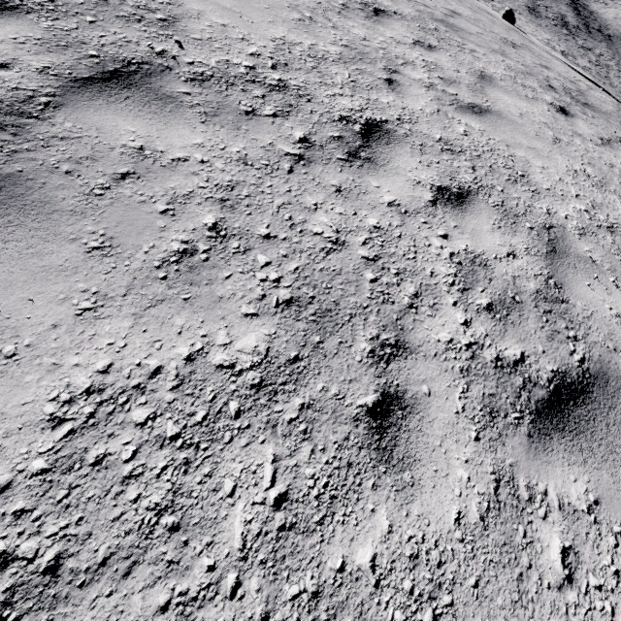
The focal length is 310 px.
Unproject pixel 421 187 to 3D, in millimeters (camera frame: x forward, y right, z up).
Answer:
(2887, 1033, 1141)

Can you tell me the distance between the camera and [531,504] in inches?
65.3

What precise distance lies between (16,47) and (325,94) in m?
2.47

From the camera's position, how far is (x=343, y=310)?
6.41ft

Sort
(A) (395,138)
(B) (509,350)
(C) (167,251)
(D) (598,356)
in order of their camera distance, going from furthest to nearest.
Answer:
(A) (395,138) → (D) (598,356) → (B) (509,350) → (C) (167,251)

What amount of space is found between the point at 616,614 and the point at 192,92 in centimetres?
421

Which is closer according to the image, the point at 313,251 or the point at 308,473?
the point at 308,473

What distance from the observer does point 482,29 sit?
25.7 ft

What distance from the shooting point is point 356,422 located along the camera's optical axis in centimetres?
161

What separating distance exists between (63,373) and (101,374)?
0.14 metres

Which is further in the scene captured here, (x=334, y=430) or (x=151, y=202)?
(x=151, y=202)

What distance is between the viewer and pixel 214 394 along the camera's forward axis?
4.88 feet

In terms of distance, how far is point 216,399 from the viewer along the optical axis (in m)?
1.48

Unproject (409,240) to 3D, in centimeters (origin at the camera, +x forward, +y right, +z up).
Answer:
(247, 79, 56)

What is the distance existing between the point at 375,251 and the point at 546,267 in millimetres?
1774

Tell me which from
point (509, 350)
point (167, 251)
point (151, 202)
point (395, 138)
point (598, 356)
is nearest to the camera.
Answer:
point (167, 251)

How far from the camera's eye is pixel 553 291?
2.68 metres

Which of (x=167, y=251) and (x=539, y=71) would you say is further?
(x=539, y=71)

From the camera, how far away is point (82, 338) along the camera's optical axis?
4.72ft

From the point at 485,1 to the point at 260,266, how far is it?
44965mm

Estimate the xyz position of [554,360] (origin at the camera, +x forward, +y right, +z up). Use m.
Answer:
(2.26, 1.78, -0.36)

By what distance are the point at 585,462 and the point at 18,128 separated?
4.00m

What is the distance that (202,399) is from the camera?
1.46 m
